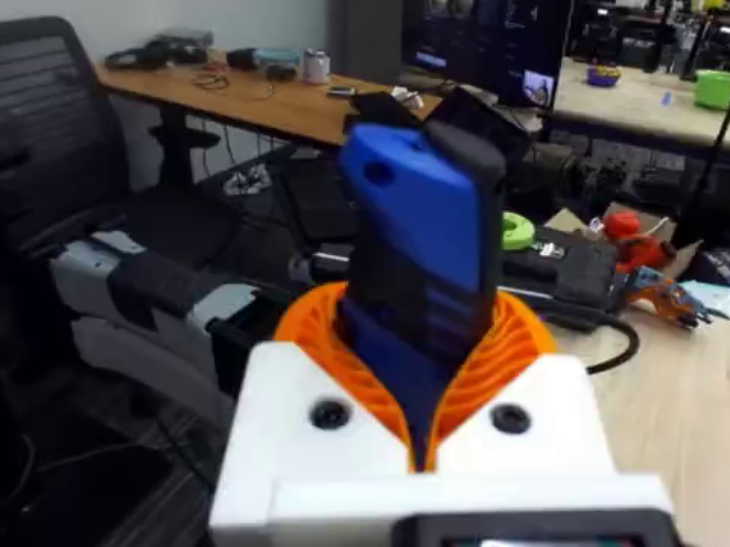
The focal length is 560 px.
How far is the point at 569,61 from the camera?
2.632 m

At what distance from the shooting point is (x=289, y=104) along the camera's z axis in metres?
1.639

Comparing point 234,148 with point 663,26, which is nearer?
point 234,148

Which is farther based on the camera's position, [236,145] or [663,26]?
[663,26]

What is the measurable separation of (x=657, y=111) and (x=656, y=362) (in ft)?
5.693

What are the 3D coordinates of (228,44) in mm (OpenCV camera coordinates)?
(-562, -952, 2337)

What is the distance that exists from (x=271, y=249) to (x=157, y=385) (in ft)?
5.573

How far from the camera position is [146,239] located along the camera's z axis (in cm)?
149.0

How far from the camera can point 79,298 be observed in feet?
1.574

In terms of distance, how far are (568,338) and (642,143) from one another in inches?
59.99

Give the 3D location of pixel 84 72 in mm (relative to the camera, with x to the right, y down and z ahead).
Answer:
(-771, -558, 1582)

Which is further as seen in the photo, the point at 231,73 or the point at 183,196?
the point at 231,73

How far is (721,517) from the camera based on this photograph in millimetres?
514

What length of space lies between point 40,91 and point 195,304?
4.450 feet

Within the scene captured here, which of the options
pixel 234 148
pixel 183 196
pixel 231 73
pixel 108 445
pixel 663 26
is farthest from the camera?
pixel 663 26

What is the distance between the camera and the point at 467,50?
4.930ft

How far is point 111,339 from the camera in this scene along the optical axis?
0.486 m

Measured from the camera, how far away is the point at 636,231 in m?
1.124

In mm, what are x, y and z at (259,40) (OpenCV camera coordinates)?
(-467, -1040, 2493)

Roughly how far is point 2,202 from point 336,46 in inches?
87.48

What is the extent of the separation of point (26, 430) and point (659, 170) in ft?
9.511

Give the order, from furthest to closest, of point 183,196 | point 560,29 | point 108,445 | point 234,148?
1. point 234,148
2. point 183,196
3. point 108,445
4. point 560,29

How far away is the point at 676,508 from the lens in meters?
0.523
